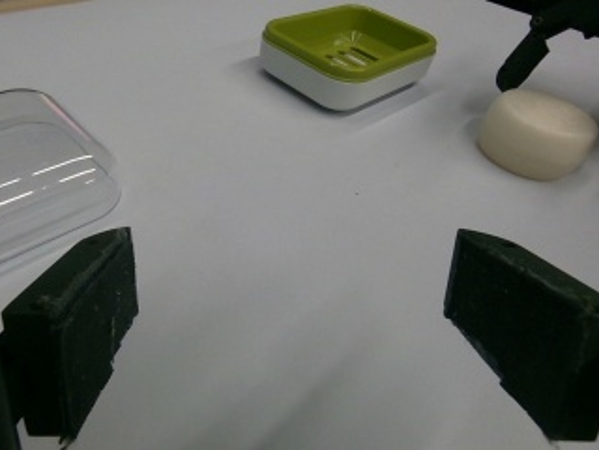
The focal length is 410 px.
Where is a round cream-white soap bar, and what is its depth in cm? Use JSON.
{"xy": [538, 134], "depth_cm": 25.6}
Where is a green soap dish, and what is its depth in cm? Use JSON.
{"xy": [343, 51], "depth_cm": 35.8}
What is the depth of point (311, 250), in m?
0.207
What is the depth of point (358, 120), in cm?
29.8
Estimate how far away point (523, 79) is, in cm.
29.6
